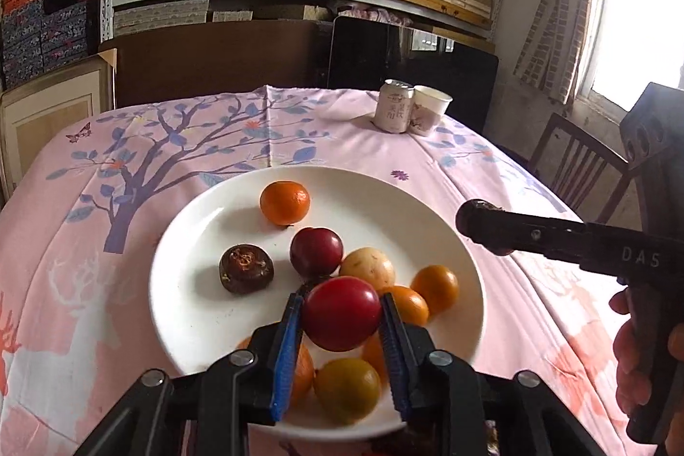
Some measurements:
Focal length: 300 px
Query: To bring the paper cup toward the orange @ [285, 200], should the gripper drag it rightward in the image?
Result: no
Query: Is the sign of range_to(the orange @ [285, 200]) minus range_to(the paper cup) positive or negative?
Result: negative
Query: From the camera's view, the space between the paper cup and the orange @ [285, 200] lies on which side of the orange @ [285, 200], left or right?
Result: right
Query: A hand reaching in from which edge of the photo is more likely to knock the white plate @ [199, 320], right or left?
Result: left
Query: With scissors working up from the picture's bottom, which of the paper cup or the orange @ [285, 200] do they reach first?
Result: the orange
